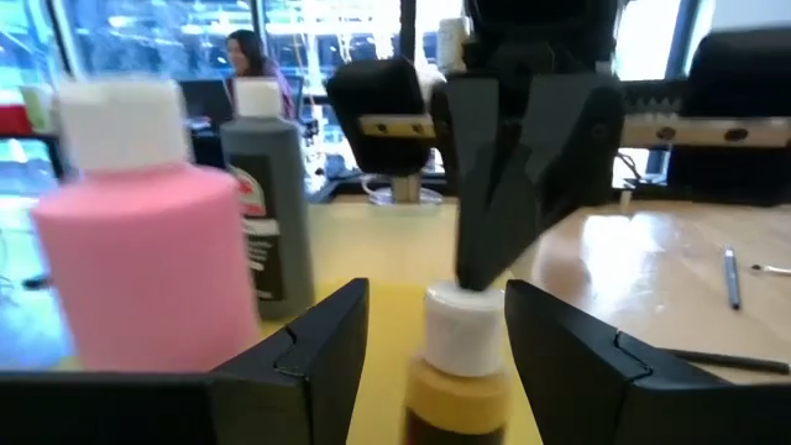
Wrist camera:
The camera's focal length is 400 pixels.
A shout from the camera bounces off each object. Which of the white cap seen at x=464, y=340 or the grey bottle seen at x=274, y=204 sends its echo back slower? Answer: The grey bottle.
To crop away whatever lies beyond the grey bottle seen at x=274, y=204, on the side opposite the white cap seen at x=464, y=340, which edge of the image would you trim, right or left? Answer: Left.
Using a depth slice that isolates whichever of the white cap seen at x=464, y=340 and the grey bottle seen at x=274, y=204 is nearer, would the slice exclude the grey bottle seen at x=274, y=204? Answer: Yes.
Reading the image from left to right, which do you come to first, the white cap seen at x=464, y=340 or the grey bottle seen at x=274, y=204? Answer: The grey bottle.
